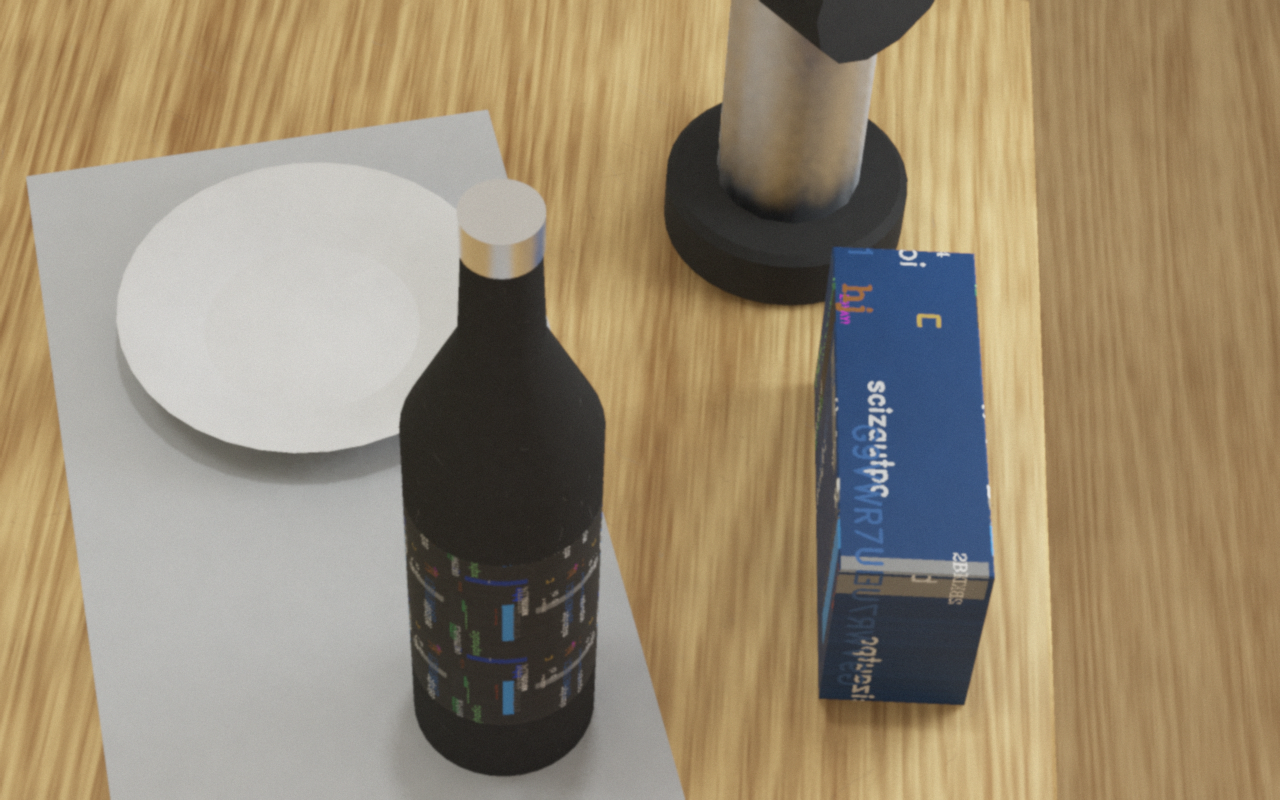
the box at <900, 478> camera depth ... 1.10 metres
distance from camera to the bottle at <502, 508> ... 0.97 metres
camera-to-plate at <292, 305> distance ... 1.26 metres
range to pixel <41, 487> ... 1.20 metres
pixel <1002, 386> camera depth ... 1.25 metres
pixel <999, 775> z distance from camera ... 1.12 metres
